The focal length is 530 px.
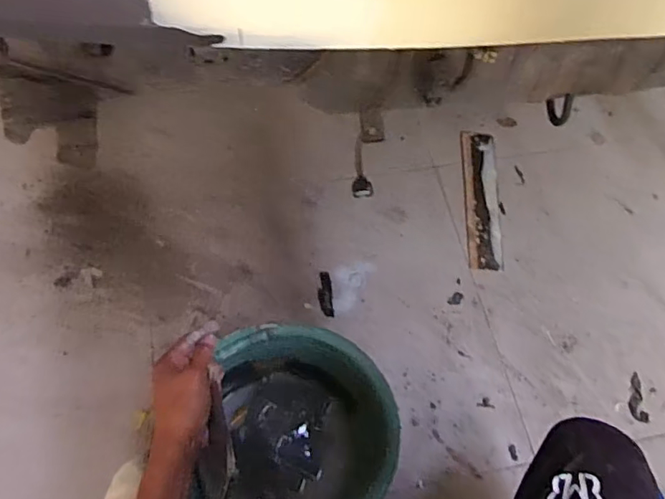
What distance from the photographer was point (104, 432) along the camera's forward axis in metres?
0.836

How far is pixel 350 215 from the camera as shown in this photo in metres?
1.050

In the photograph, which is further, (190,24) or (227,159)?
(227,159)

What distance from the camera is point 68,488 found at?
2.603 ft

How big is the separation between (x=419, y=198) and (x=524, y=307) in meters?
0.289

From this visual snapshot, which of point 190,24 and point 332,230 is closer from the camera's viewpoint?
point 190,24

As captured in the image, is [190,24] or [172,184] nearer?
[190,24]

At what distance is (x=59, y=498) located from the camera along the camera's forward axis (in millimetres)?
785

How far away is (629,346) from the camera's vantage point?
95.0 centimetres

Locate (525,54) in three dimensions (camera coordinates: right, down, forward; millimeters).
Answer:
(234, -237, 655)

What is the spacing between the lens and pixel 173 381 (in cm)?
52.5

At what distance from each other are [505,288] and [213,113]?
643 mm

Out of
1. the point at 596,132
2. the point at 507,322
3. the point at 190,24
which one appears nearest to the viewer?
the point at 190,24

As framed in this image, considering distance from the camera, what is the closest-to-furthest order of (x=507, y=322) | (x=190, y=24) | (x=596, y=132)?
(x=190, y=24), (x=507, y=322), (x=596, y=132)

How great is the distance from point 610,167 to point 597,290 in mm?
287

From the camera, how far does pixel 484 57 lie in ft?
2.073

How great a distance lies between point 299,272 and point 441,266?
0.876 ft

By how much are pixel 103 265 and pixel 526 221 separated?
0.812m

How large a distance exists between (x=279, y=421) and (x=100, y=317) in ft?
1.234

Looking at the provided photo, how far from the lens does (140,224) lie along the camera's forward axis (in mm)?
1006

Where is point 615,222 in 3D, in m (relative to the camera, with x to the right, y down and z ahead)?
(0.557, -0.053, 1.059)

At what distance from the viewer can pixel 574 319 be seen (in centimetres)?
97.1

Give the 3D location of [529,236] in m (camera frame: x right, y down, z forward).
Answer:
(0.382, -0.024, 1.040)
